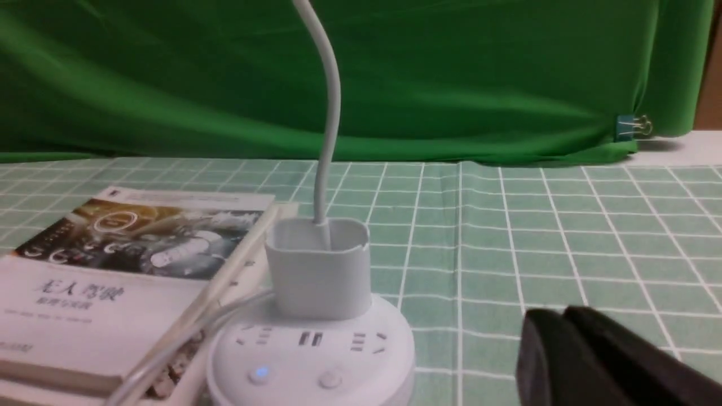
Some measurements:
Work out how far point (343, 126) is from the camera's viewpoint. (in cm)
It's about 67.3 cm away.
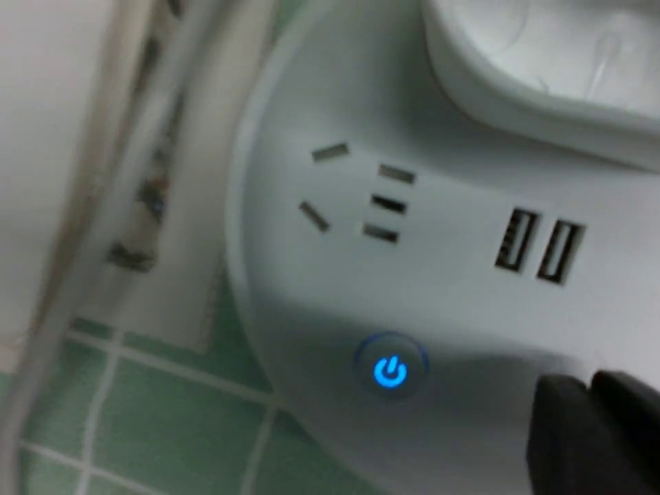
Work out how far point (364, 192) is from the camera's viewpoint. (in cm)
It's about 12.9 cm away.
